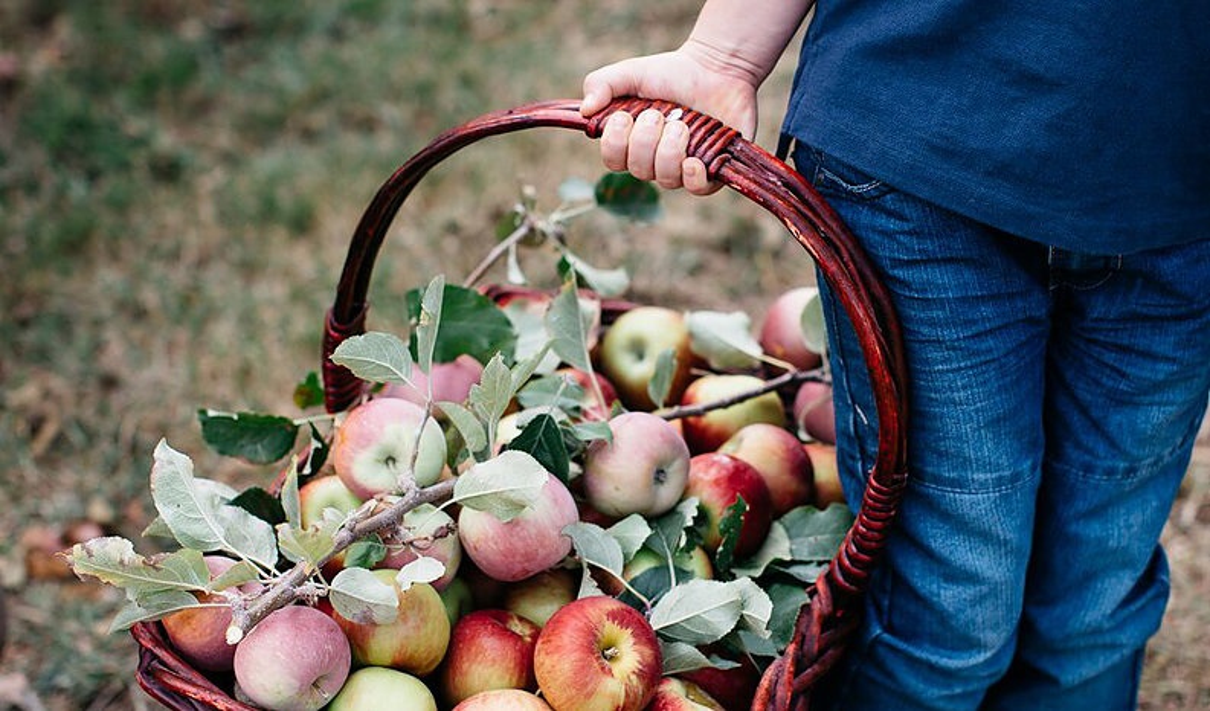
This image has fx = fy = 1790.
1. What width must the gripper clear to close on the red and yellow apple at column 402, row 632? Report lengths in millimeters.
67 mm
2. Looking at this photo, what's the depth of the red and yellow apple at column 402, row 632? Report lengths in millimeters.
1058 mm
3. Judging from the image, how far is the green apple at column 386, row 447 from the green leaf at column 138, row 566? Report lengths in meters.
0.193 m
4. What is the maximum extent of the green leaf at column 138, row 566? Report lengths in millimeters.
80 mm
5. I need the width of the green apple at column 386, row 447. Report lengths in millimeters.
74 mm
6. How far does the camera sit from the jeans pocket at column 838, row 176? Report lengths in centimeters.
106.5 cm
